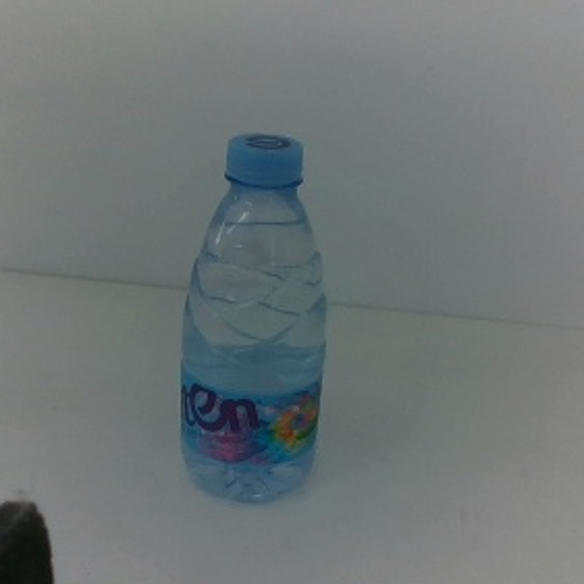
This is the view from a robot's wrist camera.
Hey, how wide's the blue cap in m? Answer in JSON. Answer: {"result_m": 0.031}
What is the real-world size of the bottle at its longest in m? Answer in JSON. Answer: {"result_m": 0.166}
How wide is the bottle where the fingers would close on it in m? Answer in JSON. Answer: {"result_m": 0.063}
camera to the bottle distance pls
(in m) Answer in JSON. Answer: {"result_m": 0.398}
